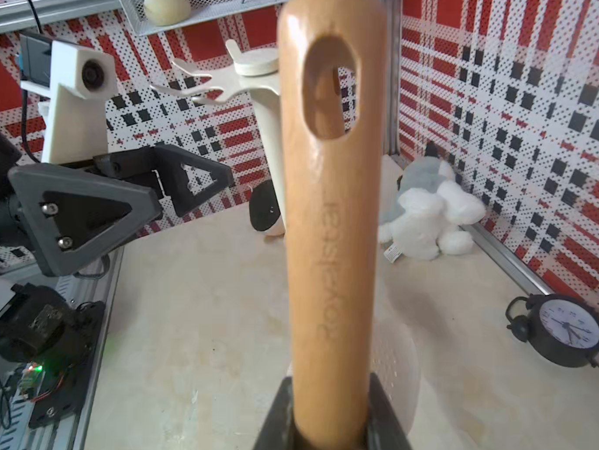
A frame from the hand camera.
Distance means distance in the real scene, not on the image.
If I drew a straight line from the point at (x=135, y=142) to the point at (x=430, y=22), how long would it be? Answer in a sentence. My estimate is 25.8 inches.
Estimate the true distance between the point at (x=435, y=299) and the point at (x=564, y=306). Tell me briefly. Roughly 7.0 inches.
How far away from the viewer does the point at (x=138, y=354) sit? Answer in a sentence. It's roughly 20.9 inches from the lens.
Give me the range from the camera to the point at (x=468, y=321). Answer in a sentence. The point at (x=468, y=321) sits about 17.5 inches away.
Depth to the point at (x=435, y=299), please. Tell me briefly. 18.9 inches or so.
For the point at (x=430, y=22) and the point at (x=135, y=142), which is farther from the camera? Answer in a sentence. The more distant is the point at (x=135, y=142).
